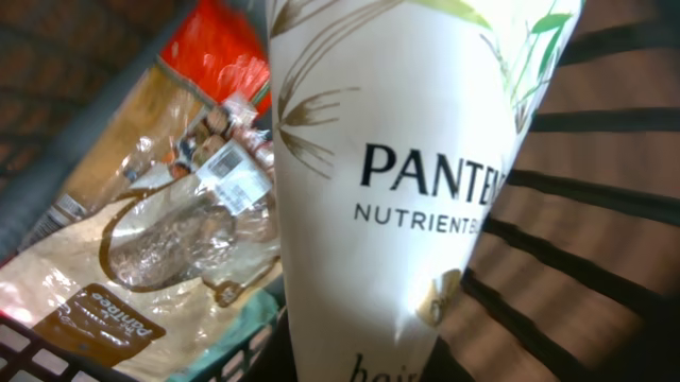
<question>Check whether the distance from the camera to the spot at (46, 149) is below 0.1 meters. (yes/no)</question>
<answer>No</answer>
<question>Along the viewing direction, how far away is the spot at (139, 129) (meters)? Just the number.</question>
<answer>0.26</answer>
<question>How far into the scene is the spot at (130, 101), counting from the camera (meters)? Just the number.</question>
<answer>0.26</answer>
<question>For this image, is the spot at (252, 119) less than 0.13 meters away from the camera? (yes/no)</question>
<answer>No</answer>
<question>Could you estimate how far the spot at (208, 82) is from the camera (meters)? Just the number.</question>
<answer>0.26</answer>
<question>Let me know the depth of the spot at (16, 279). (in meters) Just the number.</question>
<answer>0.25</answer>
